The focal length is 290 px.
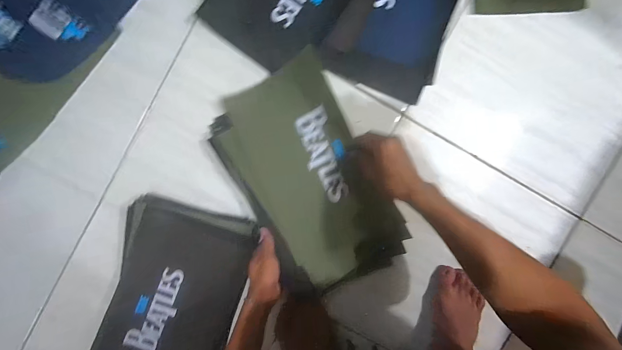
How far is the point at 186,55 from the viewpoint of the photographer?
0.497m

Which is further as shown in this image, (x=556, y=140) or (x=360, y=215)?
(x=556, y=140)

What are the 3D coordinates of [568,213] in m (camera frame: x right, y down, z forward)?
(0.498, 0.074, 0.553)

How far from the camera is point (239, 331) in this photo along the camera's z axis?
1.404 ft

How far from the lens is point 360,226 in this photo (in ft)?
1.650

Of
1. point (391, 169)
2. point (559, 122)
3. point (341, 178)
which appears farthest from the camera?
point (559, 122)

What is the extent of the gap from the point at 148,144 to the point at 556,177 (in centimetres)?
77.3

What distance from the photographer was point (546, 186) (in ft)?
1.827

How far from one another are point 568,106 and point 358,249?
49.0 cm

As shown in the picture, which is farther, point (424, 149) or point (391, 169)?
point (424, 149)

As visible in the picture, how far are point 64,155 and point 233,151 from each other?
0.308 m

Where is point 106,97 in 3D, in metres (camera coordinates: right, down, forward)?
(-0.362, -0.138, 0.507)

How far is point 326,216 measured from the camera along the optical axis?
0.501 metres

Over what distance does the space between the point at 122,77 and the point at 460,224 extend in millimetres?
599

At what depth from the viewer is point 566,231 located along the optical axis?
55.8 cm

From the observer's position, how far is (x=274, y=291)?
0.470 meters

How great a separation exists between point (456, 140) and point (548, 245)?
282mm

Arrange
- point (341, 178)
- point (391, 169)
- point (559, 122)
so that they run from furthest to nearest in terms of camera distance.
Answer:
1. point (559, 122)
2. point (341, 178)
3. point (391, 169)

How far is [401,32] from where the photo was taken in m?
0.513

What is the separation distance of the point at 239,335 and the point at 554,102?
2.302 feet

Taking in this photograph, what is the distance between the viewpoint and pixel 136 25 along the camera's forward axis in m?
0.504

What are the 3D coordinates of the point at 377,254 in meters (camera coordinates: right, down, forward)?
(0.122, 0.147, 0.530)
